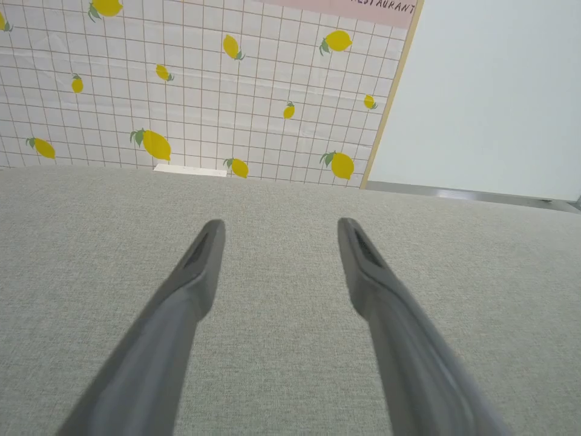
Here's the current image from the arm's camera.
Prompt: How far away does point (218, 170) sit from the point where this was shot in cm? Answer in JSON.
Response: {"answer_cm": 95.4}

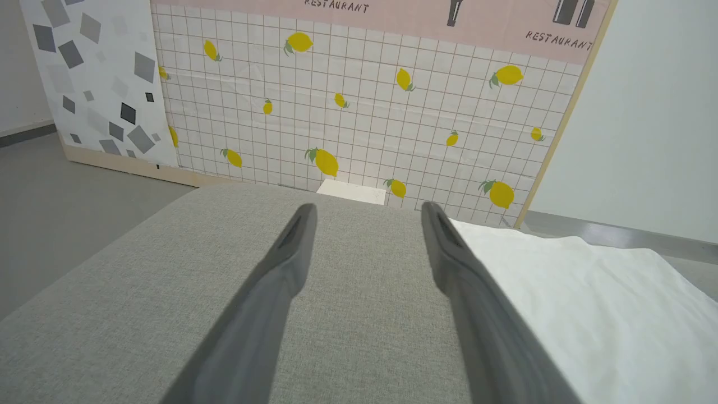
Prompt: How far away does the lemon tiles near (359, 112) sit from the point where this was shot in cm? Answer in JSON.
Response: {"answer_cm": 86.2}

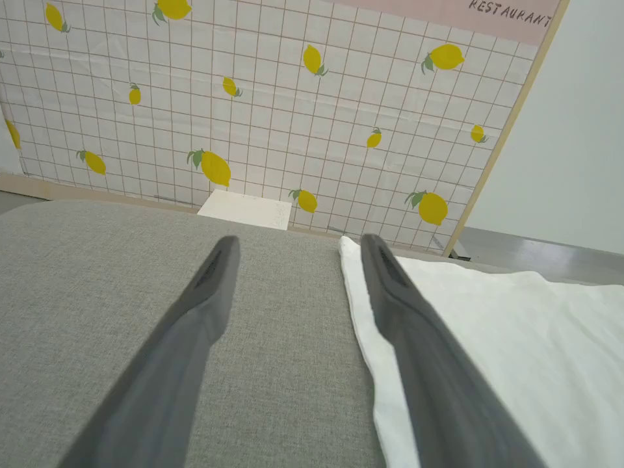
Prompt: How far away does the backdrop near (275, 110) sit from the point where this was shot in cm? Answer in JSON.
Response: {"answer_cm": 75.8}

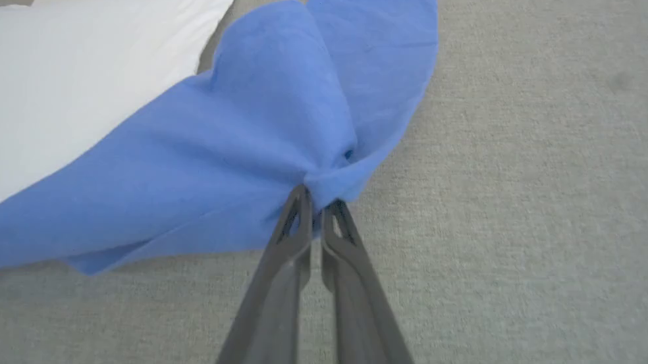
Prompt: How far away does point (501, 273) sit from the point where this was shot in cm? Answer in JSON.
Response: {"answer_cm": 16.7}

